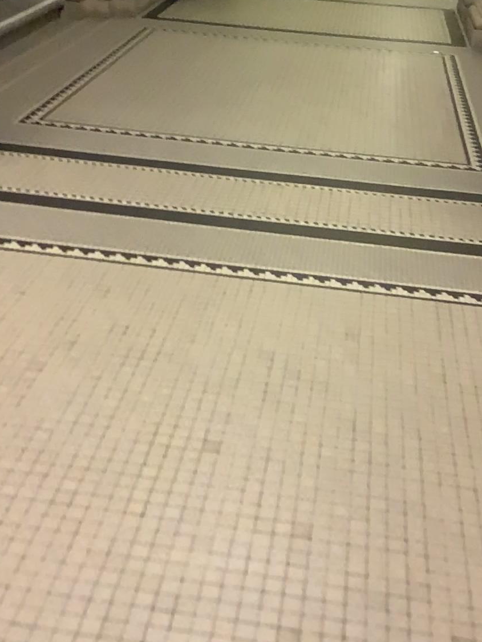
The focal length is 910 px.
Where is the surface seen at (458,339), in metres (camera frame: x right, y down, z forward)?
(0.71, 0.06, 2.93)

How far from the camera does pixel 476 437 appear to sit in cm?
248

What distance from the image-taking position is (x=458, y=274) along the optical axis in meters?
3.36

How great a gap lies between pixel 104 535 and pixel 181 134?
293 cm

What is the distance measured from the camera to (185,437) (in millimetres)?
2417

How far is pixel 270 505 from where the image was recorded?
2199 mm

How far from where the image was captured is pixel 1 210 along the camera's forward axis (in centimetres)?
364

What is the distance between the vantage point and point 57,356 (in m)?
2.72

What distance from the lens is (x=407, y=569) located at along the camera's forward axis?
2.03 m

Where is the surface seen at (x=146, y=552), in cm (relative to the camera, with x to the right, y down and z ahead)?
(-21, 51, 204)

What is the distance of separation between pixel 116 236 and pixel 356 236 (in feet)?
3.13

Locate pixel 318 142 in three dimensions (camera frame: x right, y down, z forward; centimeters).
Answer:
(40, -92, 463)

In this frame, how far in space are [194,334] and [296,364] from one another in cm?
35

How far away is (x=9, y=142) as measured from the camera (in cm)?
435

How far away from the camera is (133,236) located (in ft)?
11.5

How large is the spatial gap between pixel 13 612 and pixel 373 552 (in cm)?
78
